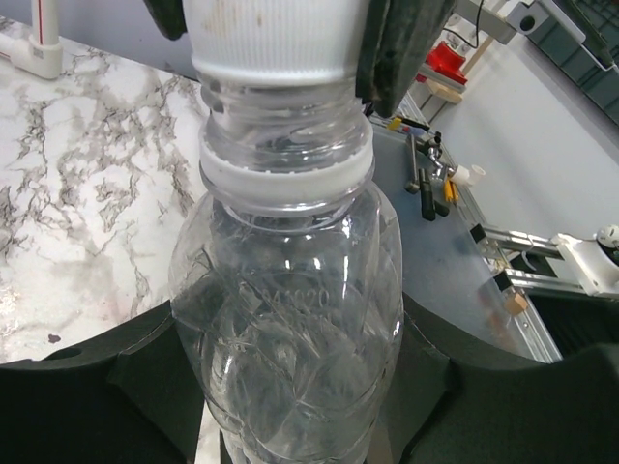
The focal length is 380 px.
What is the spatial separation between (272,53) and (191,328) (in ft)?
0.214

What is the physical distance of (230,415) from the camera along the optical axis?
9.8cm

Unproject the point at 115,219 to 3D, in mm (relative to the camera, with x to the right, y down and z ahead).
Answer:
(-216, -18, 412)

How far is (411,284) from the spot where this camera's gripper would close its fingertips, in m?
0.468

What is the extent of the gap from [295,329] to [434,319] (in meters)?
0.043

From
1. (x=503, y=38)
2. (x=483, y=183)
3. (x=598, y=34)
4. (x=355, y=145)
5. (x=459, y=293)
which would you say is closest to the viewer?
(x=355, y=145)

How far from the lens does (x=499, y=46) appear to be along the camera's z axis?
261.9 cm

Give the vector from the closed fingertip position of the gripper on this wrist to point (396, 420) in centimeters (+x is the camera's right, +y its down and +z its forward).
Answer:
(3.0, 3.3, -4.3)

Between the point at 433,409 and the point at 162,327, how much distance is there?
2.58 inches

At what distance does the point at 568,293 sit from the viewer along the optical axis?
0.791 m

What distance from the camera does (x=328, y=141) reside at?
6.2 cm

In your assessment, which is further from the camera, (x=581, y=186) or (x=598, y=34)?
(x=581, y=186)

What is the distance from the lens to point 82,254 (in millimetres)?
372

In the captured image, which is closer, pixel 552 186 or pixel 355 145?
pixel 355 145

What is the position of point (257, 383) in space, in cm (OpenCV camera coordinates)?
(-1.2, 3.2, 8.4)

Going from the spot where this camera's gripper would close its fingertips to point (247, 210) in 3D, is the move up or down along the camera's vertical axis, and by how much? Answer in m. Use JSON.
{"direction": "up", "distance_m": 0.024}

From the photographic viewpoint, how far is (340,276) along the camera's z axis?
0.075 metres

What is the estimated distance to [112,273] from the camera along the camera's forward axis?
376mm

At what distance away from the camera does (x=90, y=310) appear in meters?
0.345

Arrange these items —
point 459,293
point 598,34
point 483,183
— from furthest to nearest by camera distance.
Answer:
point 483,183 > point 459,293 > point 598,34

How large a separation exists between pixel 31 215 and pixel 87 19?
37.5 centimetres

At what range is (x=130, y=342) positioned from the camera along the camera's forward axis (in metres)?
0.084

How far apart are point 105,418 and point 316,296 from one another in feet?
0.144

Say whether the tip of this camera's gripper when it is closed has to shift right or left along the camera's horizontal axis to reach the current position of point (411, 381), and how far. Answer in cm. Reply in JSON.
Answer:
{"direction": "right", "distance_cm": 3.0}

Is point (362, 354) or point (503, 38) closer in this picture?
point (362, 354)

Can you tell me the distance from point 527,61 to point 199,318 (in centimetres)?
294.0

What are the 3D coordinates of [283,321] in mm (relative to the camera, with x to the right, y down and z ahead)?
(-6, 17, 75)
